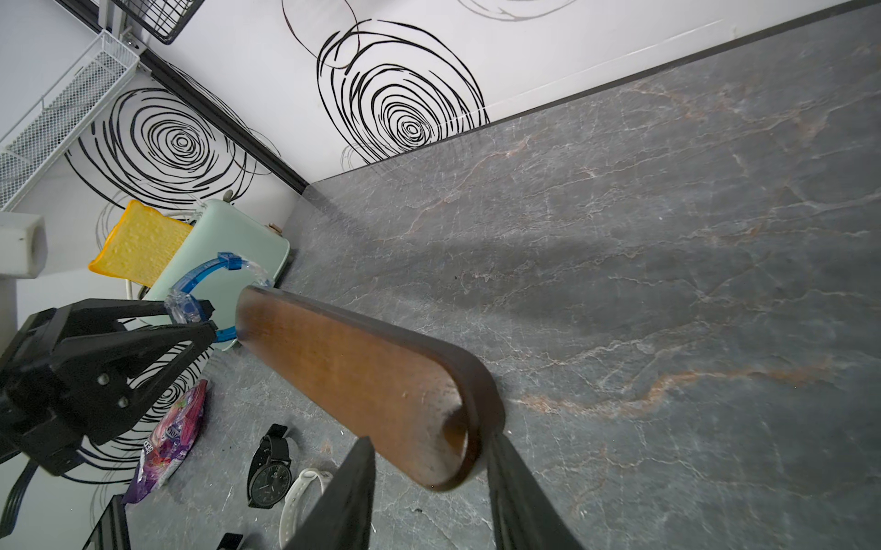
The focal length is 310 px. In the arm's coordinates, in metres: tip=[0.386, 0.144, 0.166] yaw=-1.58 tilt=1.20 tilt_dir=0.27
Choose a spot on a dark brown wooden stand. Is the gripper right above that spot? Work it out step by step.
Dark brown wooden stand: at (363, 376)
Where the gripper would land: (445, 452)
Error right in the picture ≈ -0.038 m
Error up in the picture ≈ 0.030 m
Picture right, in the arm's axes = (cos(yaw), sin(yaw)) = (cos(-1.58), sin(-1.58)) = (-0.009, -1.000)
Picture up, in the arm's axes = (-sin(yaw), cos(yaw)) = (1.000, -0.009)
Move = error right × picture right + error up × picture up = -0.038 × (-0.009, -1.000) + 0.030 × (1.000, -0.009) = (0.030, 0.038) m
Target = tip + move = (0.386, 0.144) + (0.030, 0.038) = (0.416, 0.182) m
Distance to move = √(0.030² + 0.038²) = 0.048 m
Lined up (within 0.02 m)? 0.048 ≥ 0.02, so no
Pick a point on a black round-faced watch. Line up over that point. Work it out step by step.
Black round-faced watch: at (272, 469)
Where the gripper would land: (445, 452)
Error right in the picture ≈ -0.305 m
Error up in the picture ≈ 0.026 m (as if seen from straight overhead; perspective puts the point's pixel below the landing spot)
Picture right, in the arm's axes = (cos(yaw), sin(yaw)) = (cos(-1.58), sin(-1.58)) = (-0.009, -1.000)
Picture up, in the arm's axes = (-sin(yaw), cos(yaw)) = (1.000, -0.009)
Move = error right × picture right + error up × picture up = -0.305 × (-0.009, -1.000) + 0.026 × (1.000, -0.009) = (0.029, 0.305) m
Target = tip + move = (0.386, 0.144) + (0.029, 0.305) = (0.415, 0.449) m
Distance to move = √(0.029² + 0.305²) = 0.306 m
Lined up before moving (within 0.02 m)? 0.306 ≥ 0.02, so no
